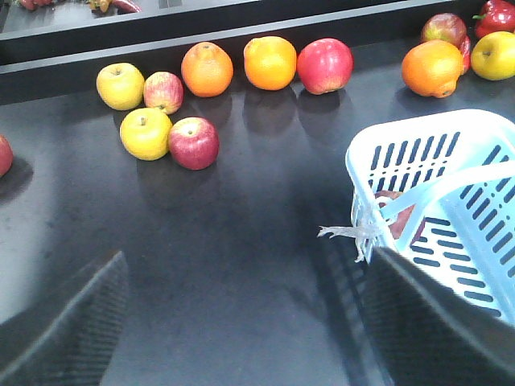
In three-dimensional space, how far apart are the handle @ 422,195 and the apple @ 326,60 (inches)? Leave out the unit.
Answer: 15.2
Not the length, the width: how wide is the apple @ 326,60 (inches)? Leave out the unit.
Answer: 3.6
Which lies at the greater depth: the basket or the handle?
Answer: basket
